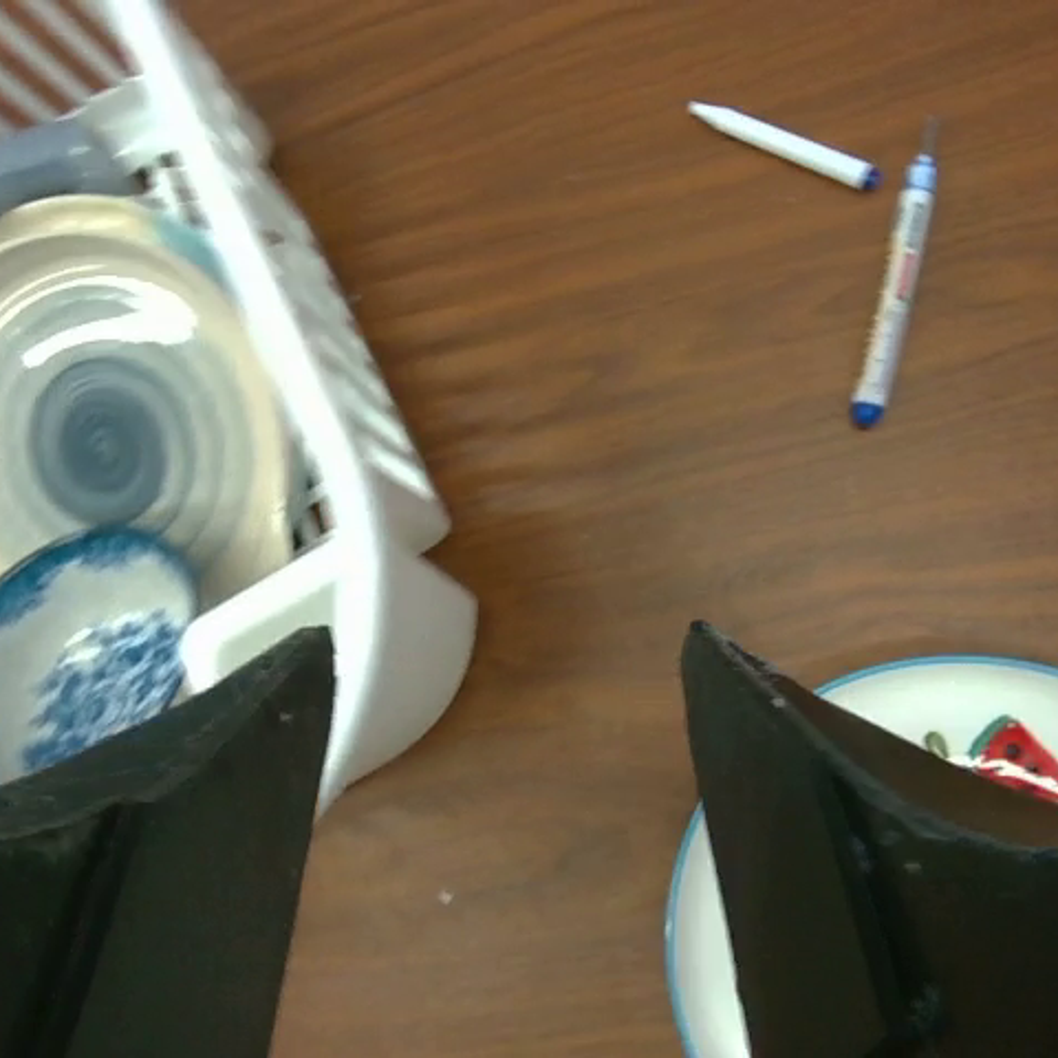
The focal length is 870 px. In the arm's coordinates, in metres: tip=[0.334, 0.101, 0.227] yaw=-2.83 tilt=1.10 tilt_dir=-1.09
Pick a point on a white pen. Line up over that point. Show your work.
White pen: at (821, 159)
Spot straight below the gripper: (674, 686)
Offset right in the image ≈ 0.069 m
Offset up in the image ≈ 0.208 m
Image right, in the arm's axes = (cos(yaw), sin(yaw)) = (cos(-2.83), sin(-2.83)) = (-0.952, -0.307)
Image up, in the arm's axes = (-sin(yaw), cos(yaw)) = (0.307, -0.952)
Move = offset right · image right + offset up · image up = 0.069 · (-0.952, -0.307) + 0.208 · (0.307, -0.952) = (-0.002, -0.219) m
Goal = tip + move = (0.334, 0.101) + (-0.002, -0.219) = (0.332, -0.118) m
Distance to move = √((-0.002)² + (-0.219)²) = 0.219 m
Lined up before the move (within 0.02 m)? 0.219 ≥ 0.02, so no
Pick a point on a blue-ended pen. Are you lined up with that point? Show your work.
Blue-ended pen: at (915, 203)
Spot straight below the gripper: (674, 686)
Offset right in the image ≈ 0.102 m
Offset up in the image ≈ 0.184 m
Image right, in the arm's axes = (cos(yaw), sin(yaw)) = (cos(-2.83), sin(-2.83)) = (-0.952, -0.307)
Image up, in the arm's axes = (-sin(yaw), cos(yaw)) = (0.307, -0.952)
Move = offset right · image right + offset up · image up = 0.102 · (-0.952, -0.307) + 0.184 · (0.307, -0.952) = (-0.041, -0.206) m
Goal = tip + move = (0.334, 0.101) + (-0.041, -0.206) = (0.293, -0.105) m
Distance to move = √((-0.041)² + (-0.206)²) = 0.210 m
Lined up (within 0.02 m)? 0.210 ≥ 0.02, so no
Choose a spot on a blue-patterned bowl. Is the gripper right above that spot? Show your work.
Blue-patterned bowl: at (62, 655)
Spot straight below the gripper: (674, 686)
Offset right in the image ≈ -0.248 m
Offset up in the image ≈ 0.013 m
Image right, in the arm's axes = (cos(yaw), sin(yaw)) = (cos(-2.83), sin(-2.83)) = (-0.952, -0.307)
Image up, in the arm's axes = (-sin(yaw), cos(yaw)) = (0.307, -0.952)
Move = offset right · image right + offset up · image up = -0.248 · (-0.952, -0.307) + 0.013 · (0.307, -0.952) = (0.240, 0.064) m
Goal = tip + move = (0.334, 0.101) + (0.240, 0.064) = (0.574, 0.165) m
Distance to move = √(0.240² + 0.064²) = 0.248 m
Lined up (within 0.02 m)? 0.248 ≥ 0.02, so no
